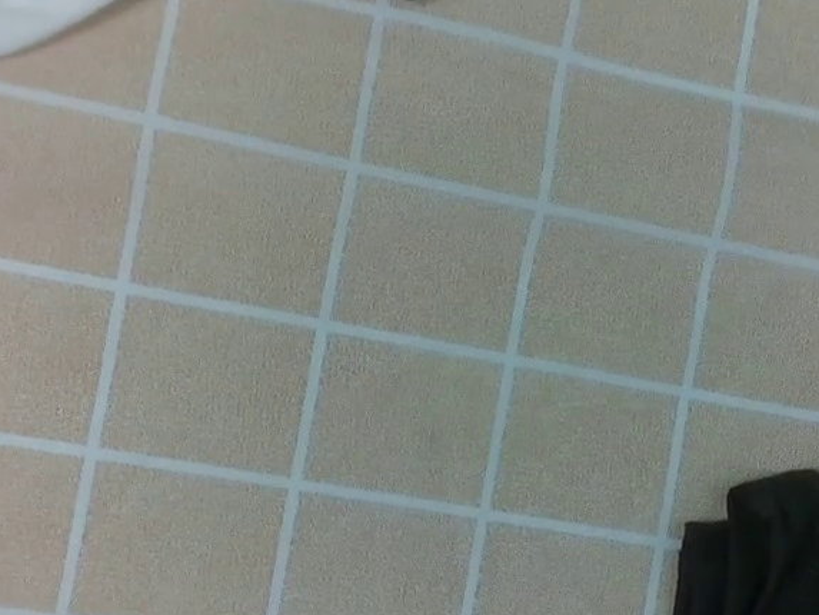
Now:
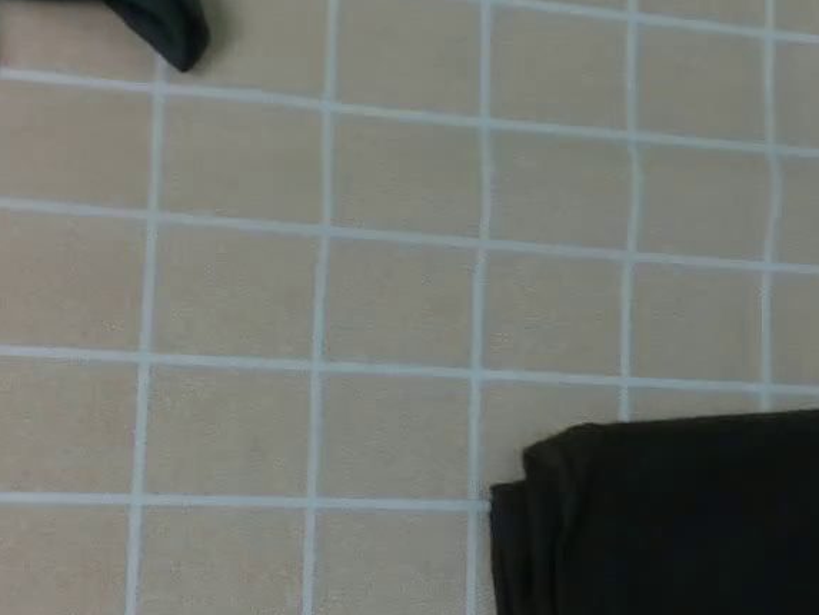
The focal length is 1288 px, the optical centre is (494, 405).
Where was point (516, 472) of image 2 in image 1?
[717, 512]
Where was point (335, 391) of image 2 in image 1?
[527, 391]
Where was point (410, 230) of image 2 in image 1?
[638, 216]
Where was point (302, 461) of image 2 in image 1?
[480, 464]
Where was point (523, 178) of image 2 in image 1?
[774, 171]
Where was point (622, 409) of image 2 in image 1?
out of view
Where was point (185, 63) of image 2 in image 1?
out of view
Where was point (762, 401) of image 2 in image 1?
out of view
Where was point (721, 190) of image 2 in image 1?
out of view
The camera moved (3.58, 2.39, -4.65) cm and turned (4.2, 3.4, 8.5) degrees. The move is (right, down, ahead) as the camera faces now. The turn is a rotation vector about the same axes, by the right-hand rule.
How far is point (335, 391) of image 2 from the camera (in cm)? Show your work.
Same point in image 1: (527, 391)
Lens distortion: small
With the camera's turn undone = (527, 391) rotated by (-4.2, -3.4, -8.5) degrees = (455, 486)
Parallax in x = 455 − 335 = 120 px
Pixels from centre = 455 − 494 = -39 px
Depth = (focal length × move right − pixels from centre × move ahead) ÷ parallax = (1288 × 3.58 − (-39) × (-4.65)) ÷ 120 = (4611.04 − 181.35) ÷ 120 = 4429.69 ÷ 120 = 36.9 cm
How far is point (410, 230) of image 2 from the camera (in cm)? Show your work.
Same point in image 1: (638, 216)
Lens distortion: small
With the camera's turn undone = (638, 216) rotated by (-4.2, -3.4, -8.5) degrees = (538, 299)
Parallax in x = 538 − 410 = 128 px
Pixels from centre = 538 − 494 = 44 px
Depth = (focal length × move right − pixels from centre × move ahead) ÷ parallax = (1288 × 3.58 − 44 × (-4.65)) ÷ 128 = (4611.04 − (-204.6)) ÷ 128 = 4815.64 ÷ 128 = 37.6 cm
